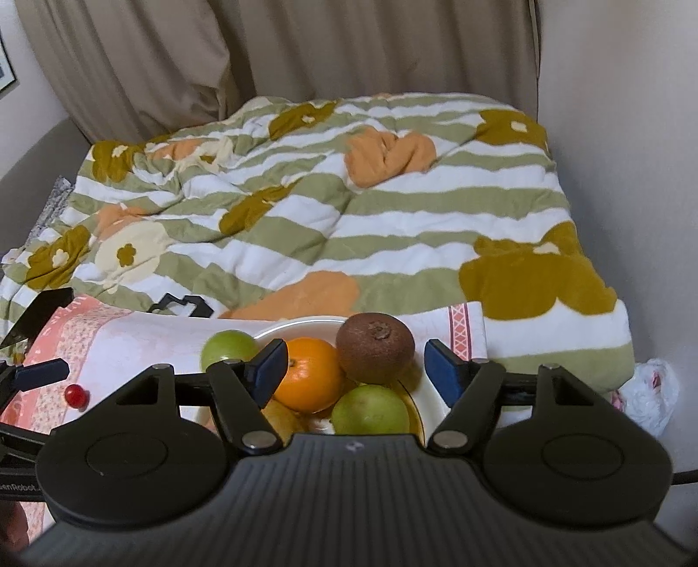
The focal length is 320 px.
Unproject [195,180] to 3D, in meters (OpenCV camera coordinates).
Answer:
(-0.454, -0.259, 0.835)

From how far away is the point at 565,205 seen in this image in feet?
1.79

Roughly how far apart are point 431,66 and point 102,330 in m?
1.26

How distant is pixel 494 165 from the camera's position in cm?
65.8

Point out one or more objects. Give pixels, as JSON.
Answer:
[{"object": "plate", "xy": [430, 394]}, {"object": "white plastic bag", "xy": [652, 394]}]

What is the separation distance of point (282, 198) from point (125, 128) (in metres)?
1.20

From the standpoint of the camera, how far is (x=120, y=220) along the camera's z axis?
81.2 centimetres

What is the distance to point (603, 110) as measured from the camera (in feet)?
1.71

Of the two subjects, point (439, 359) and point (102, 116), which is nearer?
point (439, 359)

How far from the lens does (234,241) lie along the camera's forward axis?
61.7 cm

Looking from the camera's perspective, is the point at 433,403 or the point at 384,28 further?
the point at 384,28

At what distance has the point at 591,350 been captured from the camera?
0.30m

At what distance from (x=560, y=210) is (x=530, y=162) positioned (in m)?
0.17

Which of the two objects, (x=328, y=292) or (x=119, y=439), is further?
(x=328, y=292)

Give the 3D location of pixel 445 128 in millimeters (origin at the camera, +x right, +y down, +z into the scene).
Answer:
(235, -364, 759)

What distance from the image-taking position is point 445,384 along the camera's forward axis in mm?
104

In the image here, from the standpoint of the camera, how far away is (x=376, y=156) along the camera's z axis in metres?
0.72

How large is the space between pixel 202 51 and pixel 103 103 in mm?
684
